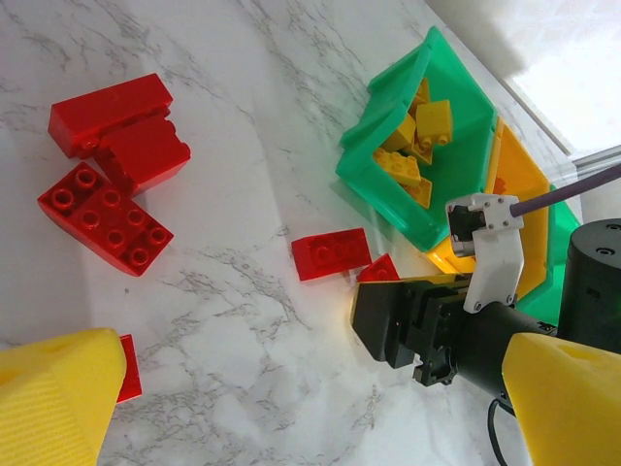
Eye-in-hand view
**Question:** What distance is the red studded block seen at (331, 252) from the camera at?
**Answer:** Approx. 29.6 centimetres.

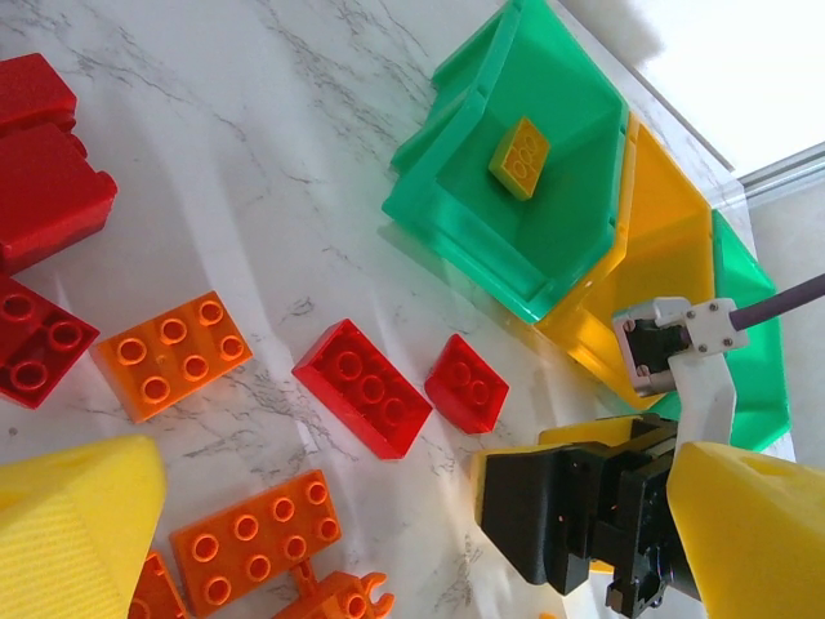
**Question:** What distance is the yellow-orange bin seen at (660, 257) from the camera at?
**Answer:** Approx. 41.7 centimetres.

